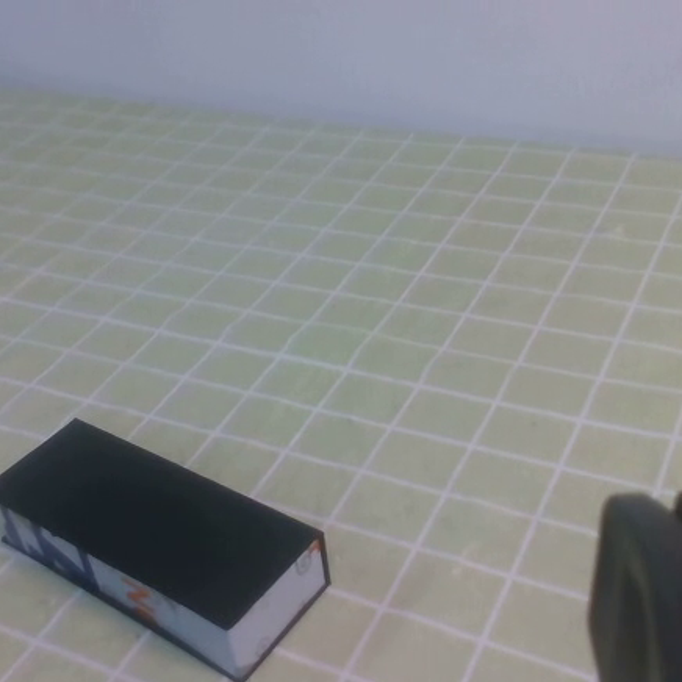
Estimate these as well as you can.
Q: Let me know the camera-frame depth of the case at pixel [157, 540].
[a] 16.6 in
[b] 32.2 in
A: [a] 16.6 in
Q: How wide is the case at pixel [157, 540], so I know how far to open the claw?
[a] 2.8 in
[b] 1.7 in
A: [a] 2.8 in
